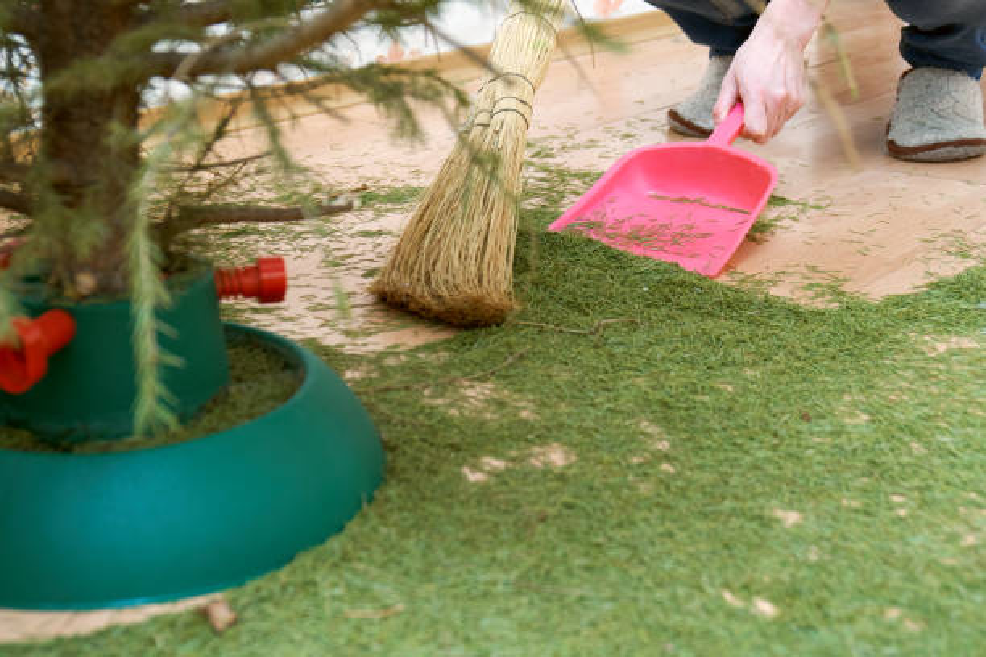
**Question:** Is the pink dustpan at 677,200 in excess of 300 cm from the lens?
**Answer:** no

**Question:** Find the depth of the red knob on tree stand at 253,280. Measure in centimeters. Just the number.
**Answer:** 105.7

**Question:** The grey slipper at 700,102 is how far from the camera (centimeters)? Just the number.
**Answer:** 184.9

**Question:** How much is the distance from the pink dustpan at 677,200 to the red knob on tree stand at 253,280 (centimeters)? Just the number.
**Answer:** 60.9

